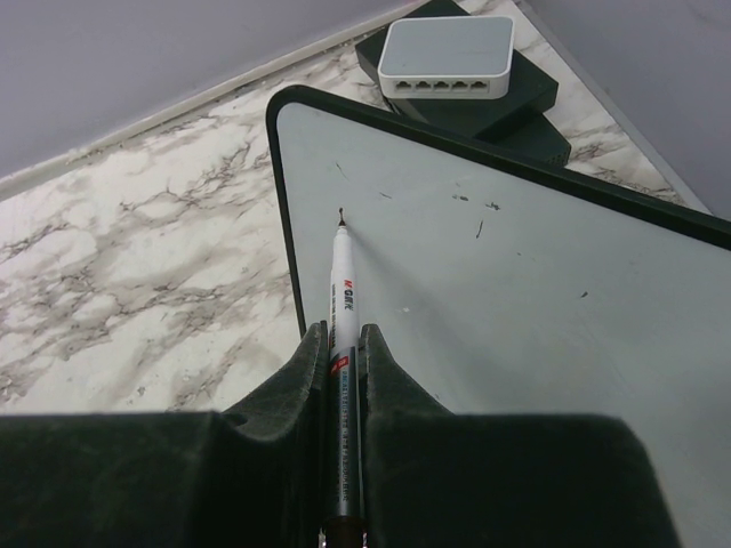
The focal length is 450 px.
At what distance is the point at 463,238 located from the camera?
0.165 metres

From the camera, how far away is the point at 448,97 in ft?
1.176

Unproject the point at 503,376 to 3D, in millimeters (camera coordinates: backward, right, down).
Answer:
(-200, 60, 44)

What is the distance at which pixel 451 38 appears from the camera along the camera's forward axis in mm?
358

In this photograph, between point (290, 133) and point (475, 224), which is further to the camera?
point (290, 133)

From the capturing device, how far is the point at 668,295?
13.2cm

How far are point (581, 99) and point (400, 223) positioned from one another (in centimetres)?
31.0

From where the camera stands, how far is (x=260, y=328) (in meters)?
0.368

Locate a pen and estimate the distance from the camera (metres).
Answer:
[340,280], 0.161 metres

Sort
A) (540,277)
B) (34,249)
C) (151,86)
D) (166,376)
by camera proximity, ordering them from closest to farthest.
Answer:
(540,277), (166,376), (34,249), (151,86)

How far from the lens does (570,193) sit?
131 millimetres

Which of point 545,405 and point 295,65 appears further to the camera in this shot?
point 295,65

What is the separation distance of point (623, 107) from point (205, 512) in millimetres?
475

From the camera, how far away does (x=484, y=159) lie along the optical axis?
14.1 centimetres

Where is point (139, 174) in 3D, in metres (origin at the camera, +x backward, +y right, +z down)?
(-0.476, -0.246, -0.111)

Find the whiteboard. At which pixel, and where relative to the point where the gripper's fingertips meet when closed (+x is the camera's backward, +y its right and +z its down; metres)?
(514,308), offset (-0.022, 0.061, -0.007)

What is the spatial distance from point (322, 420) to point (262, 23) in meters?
0.506

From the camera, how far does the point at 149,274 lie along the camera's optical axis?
1.364 feet

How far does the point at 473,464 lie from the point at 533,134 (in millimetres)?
372
